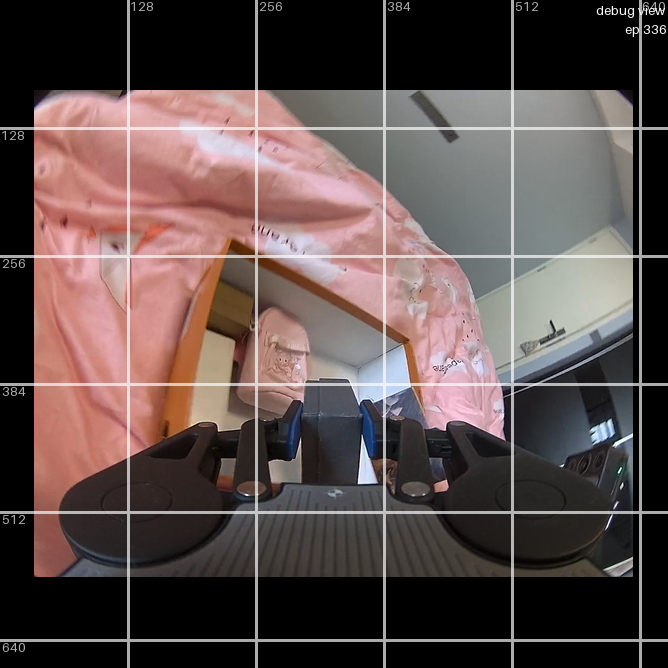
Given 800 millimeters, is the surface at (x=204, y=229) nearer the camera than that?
yes

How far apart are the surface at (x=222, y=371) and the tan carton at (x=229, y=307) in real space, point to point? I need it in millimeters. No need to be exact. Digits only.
67

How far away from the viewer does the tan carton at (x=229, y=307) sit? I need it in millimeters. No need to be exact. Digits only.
282

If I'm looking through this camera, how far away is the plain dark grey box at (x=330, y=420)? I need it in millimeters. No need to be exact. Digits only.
129

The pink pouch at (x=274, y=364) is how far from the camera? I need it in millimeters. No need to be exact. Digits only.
291

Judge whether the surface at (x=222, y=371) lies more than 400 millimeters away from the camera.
no

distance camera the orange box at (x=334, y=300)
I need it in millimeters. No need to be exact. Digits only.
336

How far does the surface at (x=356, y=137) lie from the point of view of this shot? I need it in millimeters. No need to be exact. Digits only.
1467

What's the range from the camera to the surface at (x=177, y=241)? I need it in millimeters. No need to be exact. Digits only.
293

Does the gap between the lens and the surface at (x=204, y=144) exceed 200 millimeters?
yes

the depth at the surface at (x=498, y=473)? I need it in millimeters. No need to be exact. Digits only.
59

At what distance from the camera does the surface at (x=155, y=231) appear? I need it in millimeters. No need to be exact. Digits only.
270

